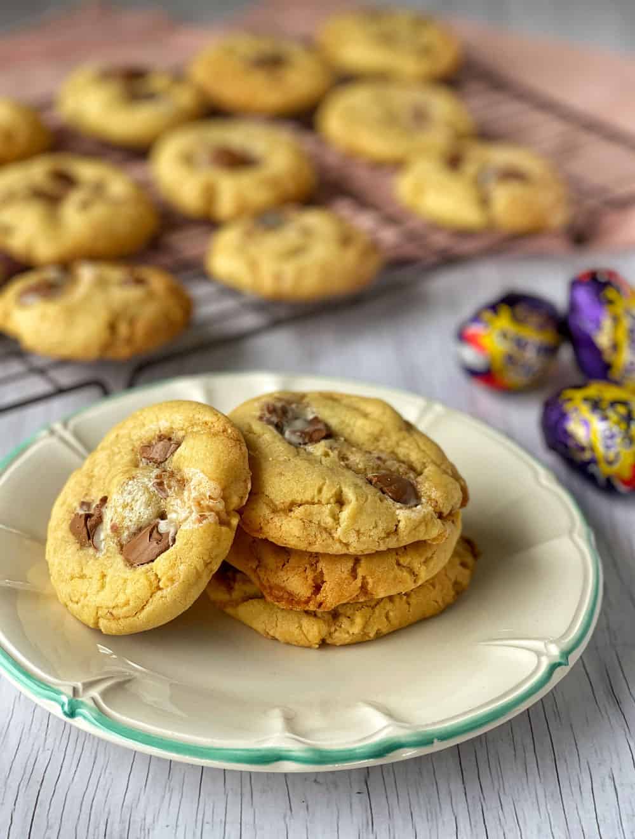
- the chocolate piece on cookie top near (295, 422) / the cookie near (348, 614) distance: 5.8 cm
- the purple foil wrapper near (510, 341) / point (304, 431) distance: 14.9 cm
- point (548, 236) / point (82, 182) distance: 21.6 cm
